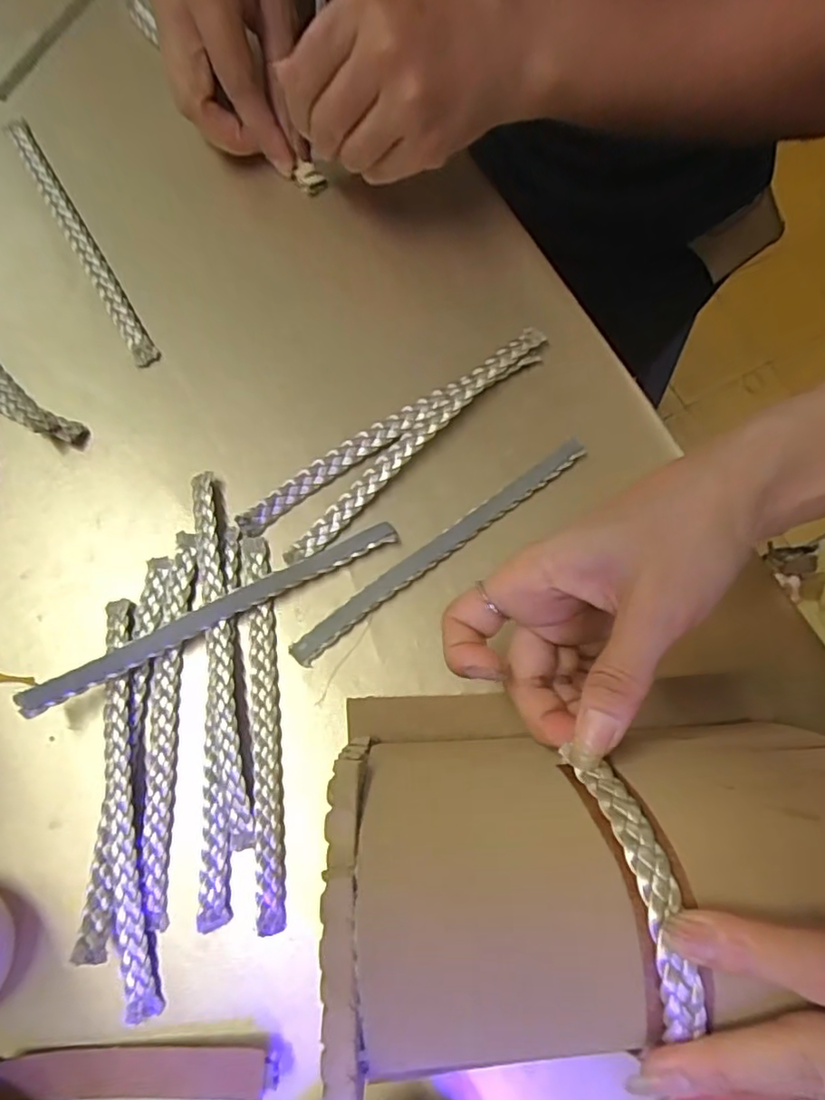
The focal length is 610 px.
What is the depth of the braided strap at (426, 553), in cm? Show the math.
Edge pixels: (294, 658), (580, 443)
Physical size ≈ 18.8 cm
Size in the image = √((580 − 294)² + (658 − 443)²) = 358 px
Distance from the camera = focal length × physical size / size in the image = 610 × 18.8 / 358 = 32.0 cm
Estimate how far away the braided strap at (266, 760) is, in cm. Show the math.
Edge pixels: (256, 537), (273, 934)
Physical size ≈ 19.4 cm
Size in the image = √((273 − 256)² + (934 − 537)²) = 397 px
Distance from the camera = focal length × physical size / size in the image = 610 × 19.4 / 397 = 29.8 cm
